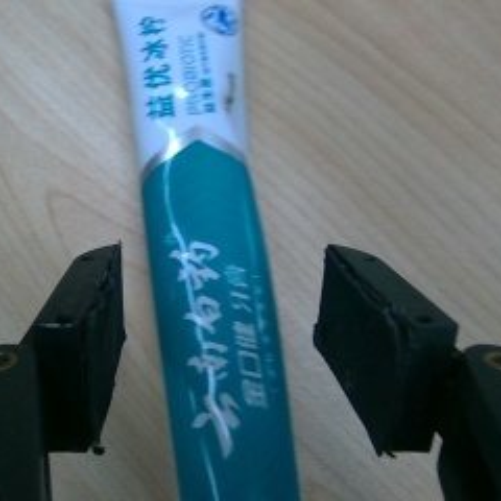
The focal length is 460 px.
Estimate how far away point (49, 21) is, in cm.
15.9
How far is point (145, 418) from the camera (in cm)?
13.5
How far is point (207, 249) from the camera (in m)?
0.123
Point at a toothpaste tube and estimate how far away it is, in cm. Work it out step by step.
Position in the image: (180, 36)
Edge pixels: (151, 256), (261, 243)
Apparent size = sqrt((261 - 151)^2 + (256 - 243)^2) = 111 px
True size: about 3.1 cm
Distance = focal length * true size / apparent size = 460 * 3.1 / 111 = 12.8 cm
